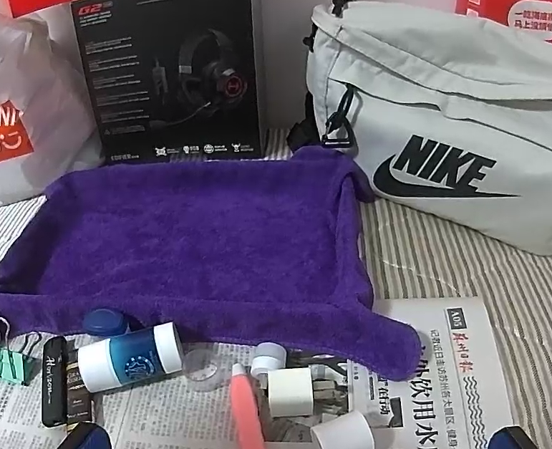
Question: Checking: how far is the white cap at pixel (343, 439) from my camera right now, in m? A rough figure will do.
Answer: 0.23 meters

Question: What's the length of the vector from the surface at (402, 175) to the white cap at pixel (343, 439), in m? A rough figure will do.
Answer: 0.27 meters

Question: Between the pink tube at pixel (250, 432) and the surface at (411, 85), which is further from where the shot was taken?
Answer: The surface at (411, 85)

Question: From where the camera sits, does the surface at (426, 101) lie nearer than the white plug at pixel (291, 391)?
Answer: No

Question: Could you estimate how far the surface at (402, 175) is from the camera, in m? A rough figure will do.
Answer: 0.42 meters

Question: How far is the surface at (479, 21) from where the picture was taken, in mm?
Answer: 375 millimeters

